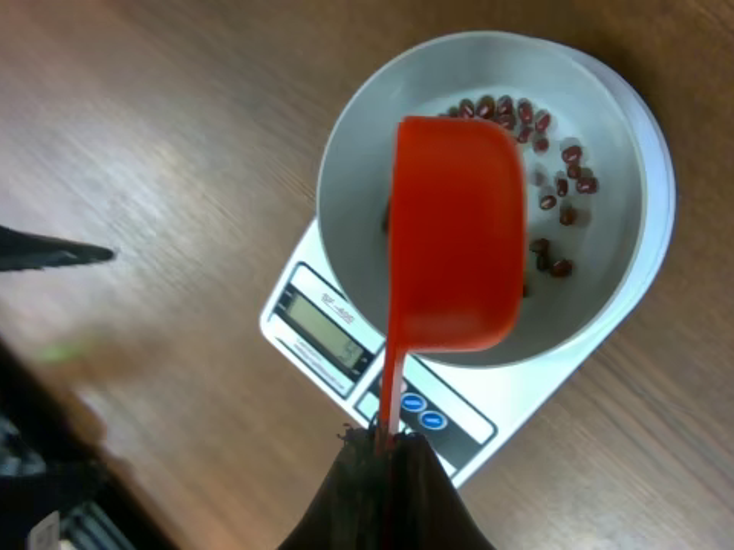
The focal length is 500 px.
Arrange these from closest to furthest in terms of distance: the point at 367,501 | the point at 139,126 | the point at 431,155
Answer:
the point at 367,501 → the point at 431,155 → the point at 139,126

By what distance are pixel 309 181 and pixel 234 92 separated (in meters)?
0.08

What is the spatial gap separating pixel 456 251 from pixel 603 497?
0.772ft

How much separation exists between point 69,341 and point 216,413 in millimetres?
151

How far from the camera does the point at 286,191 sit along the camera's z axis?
1.010 ft

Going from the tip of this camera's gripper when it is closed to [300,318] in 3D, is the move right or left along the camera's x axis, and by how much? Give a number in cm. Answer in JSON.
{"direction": "left", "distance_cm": 4.4}

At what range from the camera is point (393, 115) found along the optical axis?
0.661 ft

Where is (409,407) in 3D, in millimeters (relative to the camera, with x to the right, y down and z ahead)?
(24, 73, 274)

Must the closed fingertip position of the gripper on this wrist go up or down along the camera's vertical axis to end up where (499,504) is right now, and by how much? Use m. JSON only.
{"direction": "down", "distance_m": 0.098}

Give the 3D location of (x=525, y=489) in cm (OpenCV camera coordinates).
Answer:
(8.9, 12.0, 27.3)

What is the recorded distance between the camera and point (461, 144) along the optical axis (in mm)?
88

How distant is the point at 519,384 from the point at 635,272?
0.259ft

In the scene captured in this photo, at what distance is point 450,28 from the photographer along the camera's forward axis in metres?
0.25

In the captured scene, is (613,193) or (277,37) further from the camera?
(277,37)

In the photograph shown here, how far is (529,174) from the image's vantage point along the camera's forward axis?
0.681 feet

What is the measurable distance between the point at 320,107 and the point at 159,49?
128mm

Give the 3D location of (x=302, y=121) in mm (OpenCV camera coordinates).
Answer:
(-38, -91, 297)

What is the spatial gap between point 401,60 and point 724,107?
0.489 feet

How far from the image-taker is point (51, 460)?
41.6 cm

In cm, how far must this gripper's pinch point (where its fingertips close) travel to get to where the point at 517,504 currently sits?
22.0

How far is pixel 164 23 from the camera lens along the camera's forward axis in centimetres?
32.8

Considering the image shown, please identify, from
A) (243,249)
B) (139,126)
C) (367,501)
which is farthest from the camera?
(139,126)

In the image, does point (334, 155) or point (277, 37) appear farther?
point (277, 37)

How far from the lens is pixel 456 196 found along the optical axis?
0.286 feet

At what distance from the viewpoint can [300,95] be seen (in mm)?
294

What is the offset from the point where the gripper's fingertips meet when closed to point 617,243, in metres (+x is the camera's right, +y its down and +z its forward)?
(0.088, -0.046, 0.086)
